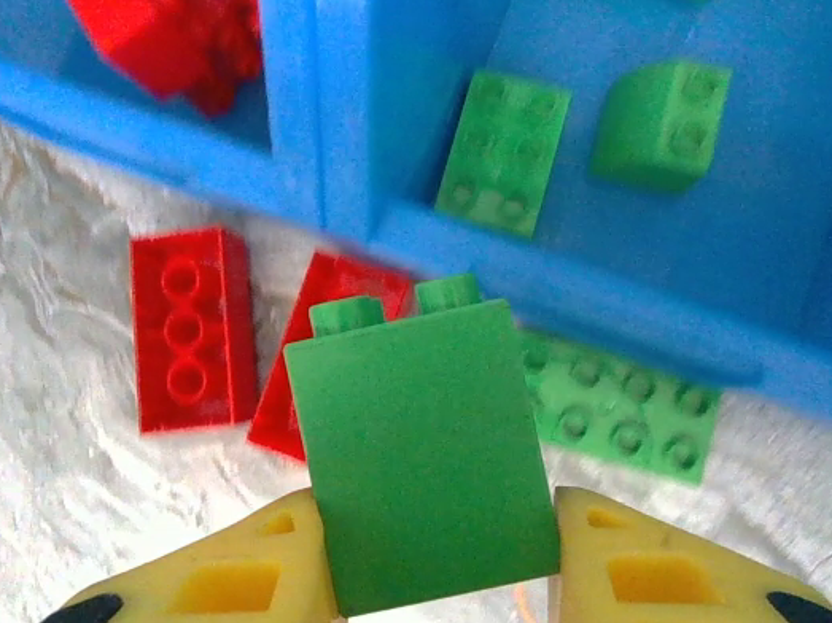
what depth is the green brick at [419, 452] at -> roughly 8.4 cm
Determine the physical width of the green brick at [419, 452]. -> roughly 3.1 cm
